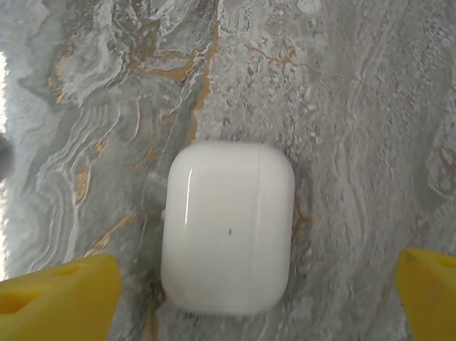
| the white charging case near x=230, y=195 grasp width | 43 millimetres |
